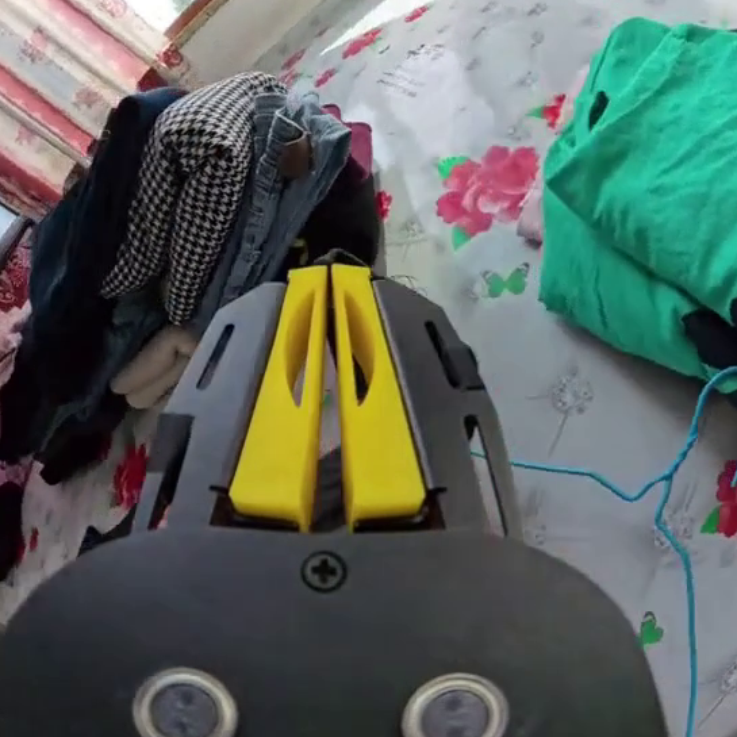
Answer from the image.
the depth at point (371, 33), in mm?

755 mm

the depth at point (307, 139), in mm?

308 mm

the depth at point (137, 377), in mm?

552 mm

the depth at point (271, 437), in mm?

73 mm

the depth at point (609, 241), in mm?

219 mm

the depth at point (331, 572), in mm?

55 mm

